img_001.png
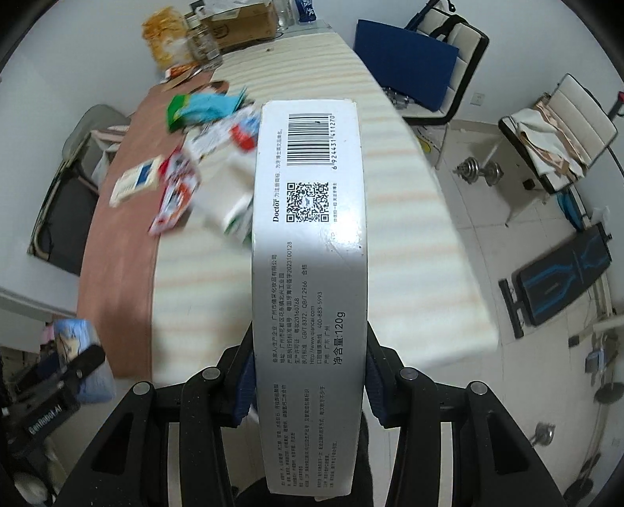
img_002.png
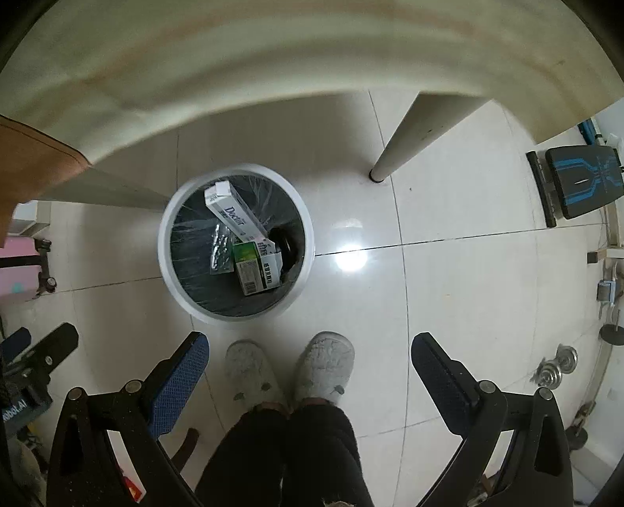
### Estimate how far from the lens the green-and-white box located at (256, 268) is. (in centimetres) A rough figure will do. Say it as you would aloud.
Forty-five centimetres

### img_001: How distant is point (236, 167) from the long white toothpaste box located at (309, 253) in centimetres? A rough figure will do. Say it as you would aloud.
Thirty centimetres

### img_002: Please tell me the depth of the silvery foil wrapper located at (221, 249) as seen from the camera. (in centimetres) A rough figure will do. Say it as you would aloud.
Forty-seven centimetres

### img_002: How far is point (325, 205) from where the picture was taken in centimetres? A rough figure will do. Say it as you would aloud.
Fifty-nine centimetres

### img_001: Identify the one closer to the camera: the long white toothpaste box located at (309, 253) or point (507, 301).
The long white toothpaste box located at (309, 253)

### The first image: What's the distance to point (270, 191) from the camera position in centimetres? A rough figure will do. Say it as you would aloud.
Ten centimetres

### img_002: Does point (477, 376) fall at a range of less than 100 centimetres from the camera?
Yep

